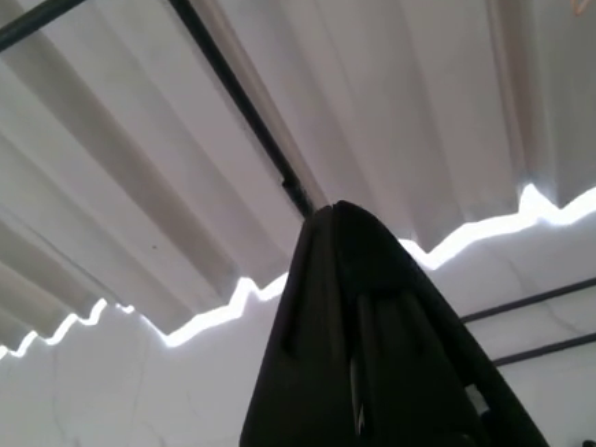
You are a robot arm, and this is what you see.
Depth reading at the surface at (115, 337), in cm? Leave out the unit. 176.2
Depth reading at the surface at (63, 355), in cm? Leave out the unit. 182.4
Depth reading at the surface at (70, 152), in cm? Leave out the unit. 110.9
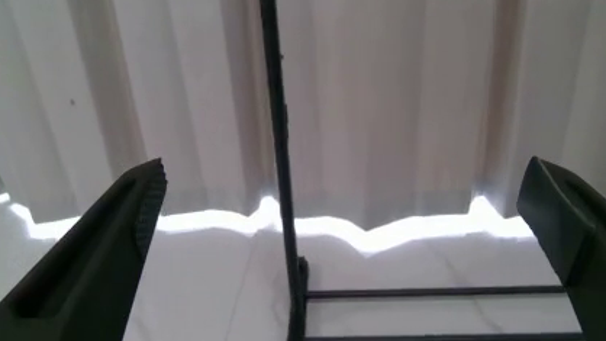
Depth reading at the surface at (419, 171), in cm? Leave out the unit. 128.7
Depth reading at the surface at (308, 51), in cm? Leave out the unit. 117.2
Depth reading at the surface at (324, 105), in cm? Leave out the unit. 123.4
